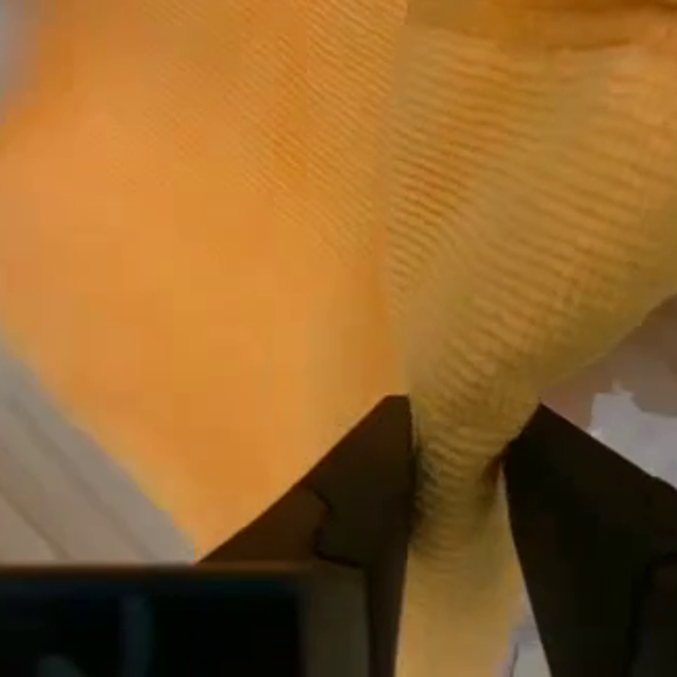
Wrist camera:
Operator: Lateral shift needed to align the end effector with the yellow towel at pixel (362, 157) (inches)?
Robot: Left 0.8 inches
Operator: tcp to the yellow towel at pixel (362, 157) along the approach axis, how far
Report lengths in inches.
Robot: 2.6 inches
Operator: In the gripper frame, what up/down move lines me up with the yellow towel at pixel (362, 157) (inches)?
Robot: Up 1.2 inches
